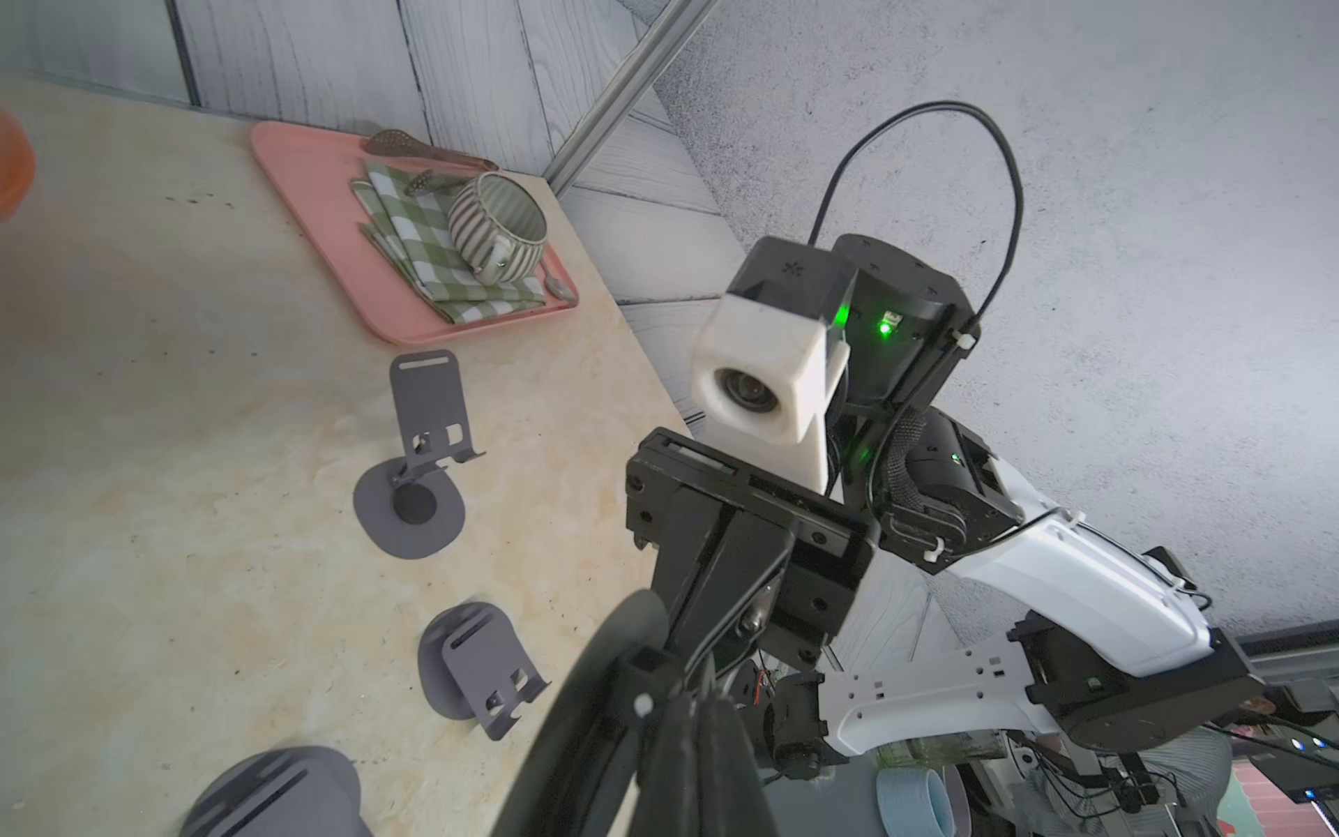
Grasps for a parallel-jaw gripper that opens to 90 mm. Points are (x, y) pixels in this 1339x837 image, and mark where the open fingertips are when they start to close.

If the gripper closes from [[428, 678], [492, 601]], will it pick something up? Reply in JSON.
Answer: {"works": true}

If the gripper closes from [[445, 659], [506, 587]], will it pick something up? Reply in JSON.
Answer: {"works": false, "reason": "finger_hits_object"}

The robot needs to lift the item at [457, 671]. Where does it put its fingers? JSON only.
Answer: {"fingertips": [[440, 716], [525, 640]]}

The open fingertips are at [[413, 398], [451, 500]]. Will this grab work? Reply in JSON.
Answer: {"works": false, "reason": "finger_hits_object"}

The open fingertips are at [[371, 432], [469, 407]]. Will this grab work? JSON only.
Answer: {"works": true}

